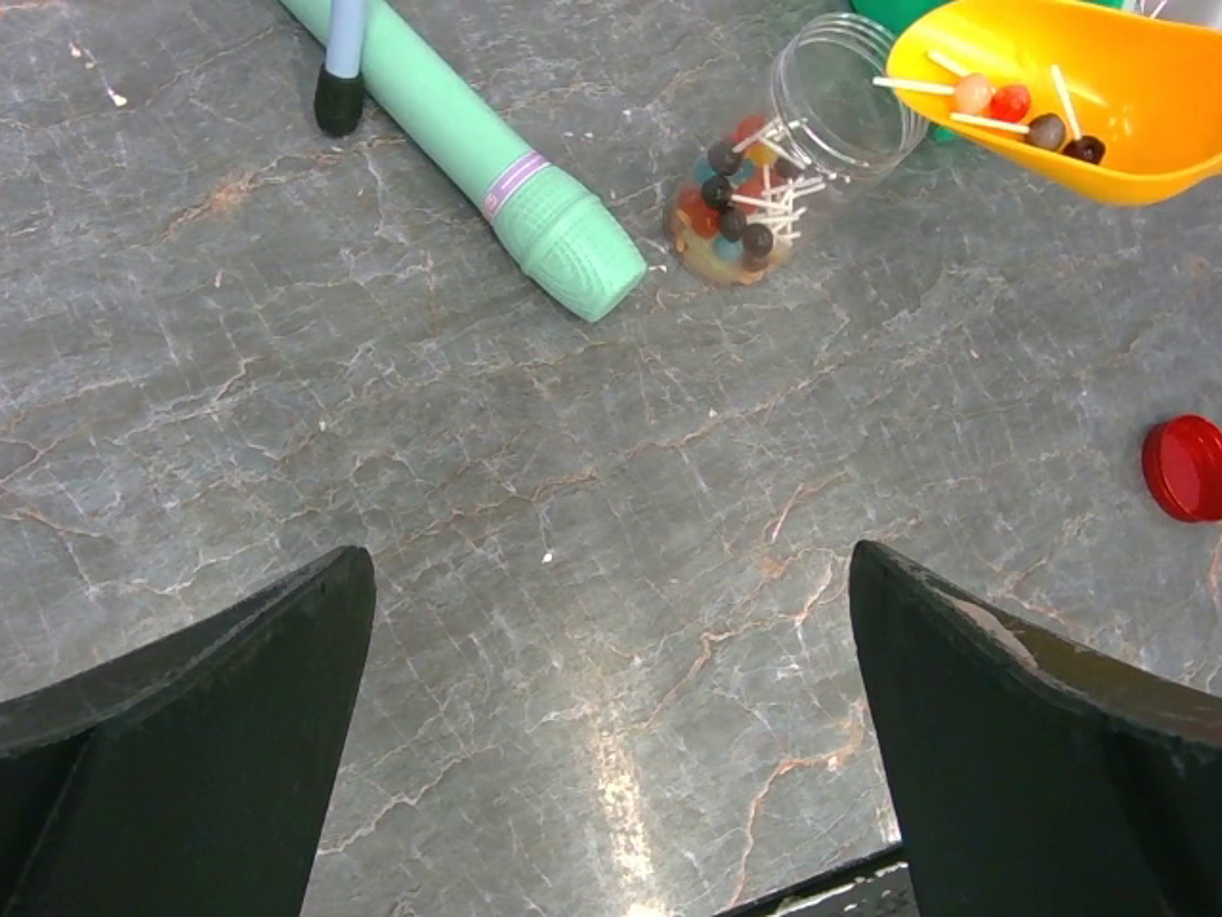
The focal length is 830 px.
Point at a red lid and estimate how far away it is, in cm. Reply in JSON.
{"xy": [1192, 467], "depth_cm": 48.3}
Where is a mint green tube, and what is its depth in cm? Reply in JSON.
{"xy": [562, 237], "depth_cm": 33.9}
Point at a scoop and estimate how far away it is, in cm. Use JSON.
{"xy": [1192, 109], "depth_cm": 27.8}
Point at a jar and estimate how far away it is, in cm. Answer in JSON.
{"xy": [810, 142], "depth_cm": 30.5}
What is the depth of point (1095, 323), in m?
0.492
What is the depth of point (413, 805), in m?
0.313
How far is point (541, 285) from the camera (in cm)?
35.5
